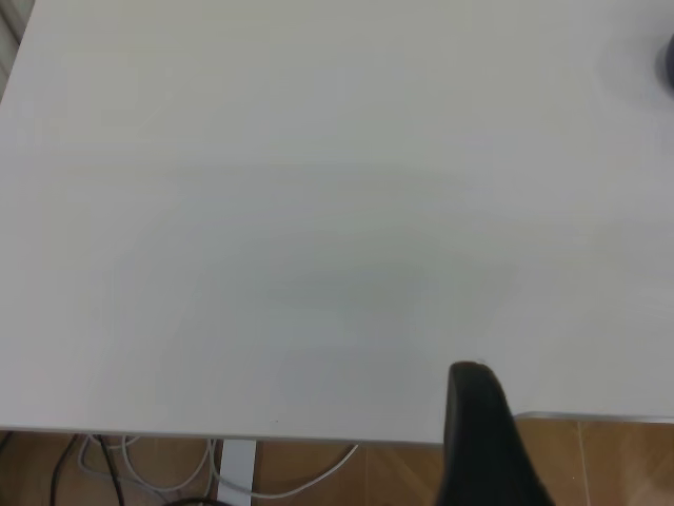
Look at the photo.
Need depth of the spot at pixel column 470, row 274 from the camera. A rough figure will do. 0.51 m or so.
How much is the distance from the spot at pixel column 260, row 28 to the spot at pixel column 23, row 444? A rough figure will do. approx 0.97 m
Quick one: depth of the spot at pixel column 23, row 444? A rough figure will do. 1.21 m or so.
